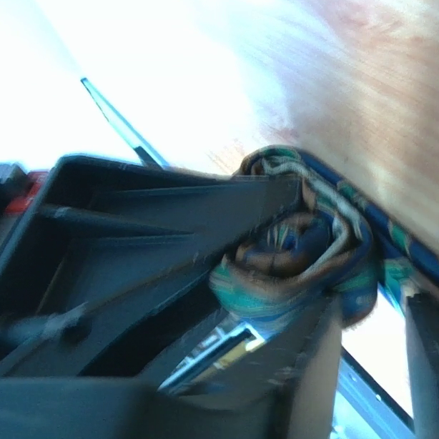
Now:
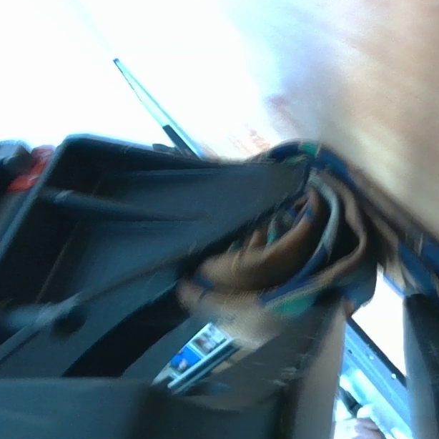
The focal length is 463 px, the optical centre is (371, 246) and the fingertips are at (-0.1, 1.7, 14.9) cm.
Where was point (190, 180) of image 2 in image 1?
[185, 196]
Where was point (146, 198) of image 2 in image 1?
[142, 213]
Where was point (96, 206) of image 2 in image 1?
[95, 221]
